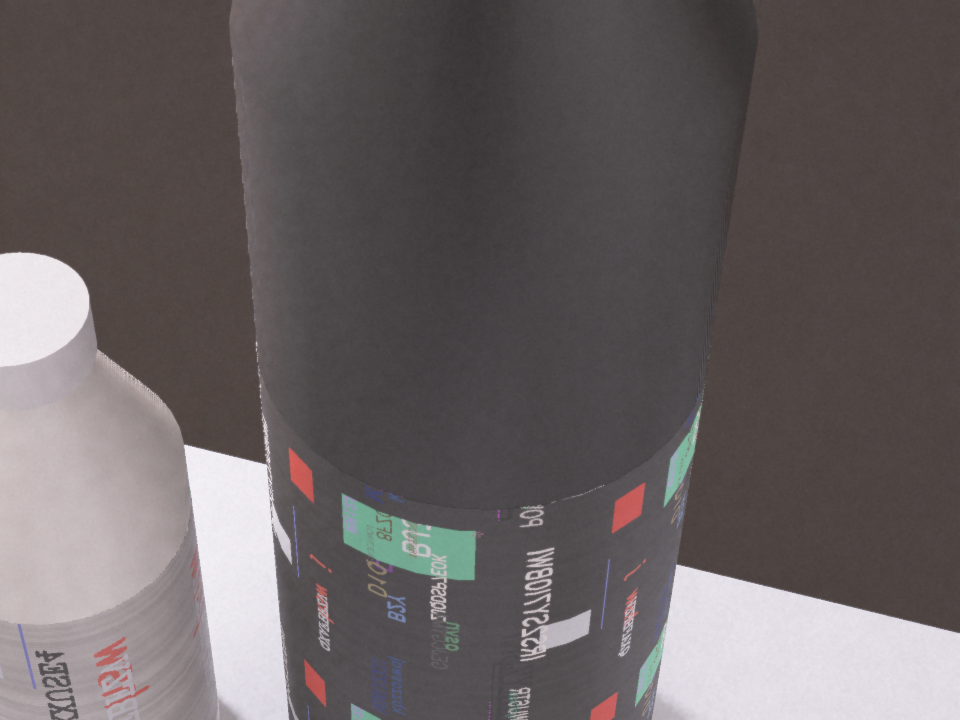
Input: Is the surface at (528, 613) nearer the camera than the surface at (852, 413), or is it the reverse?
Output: The surface at (528, 613).
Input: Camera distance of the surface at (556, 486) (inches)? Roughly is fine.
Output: ~15 in.
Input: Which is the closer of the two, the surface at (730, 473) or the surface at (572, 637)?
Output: The surface at (572, 637).
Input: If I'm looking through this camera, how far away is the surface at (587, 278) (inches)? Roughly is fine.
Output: ~13 in.
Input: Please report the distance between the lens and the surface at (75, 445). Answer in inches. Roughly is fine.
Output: ~16 in.
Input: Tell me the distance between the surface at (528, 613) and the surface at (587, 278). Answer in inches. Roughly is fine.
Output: ~4 in.
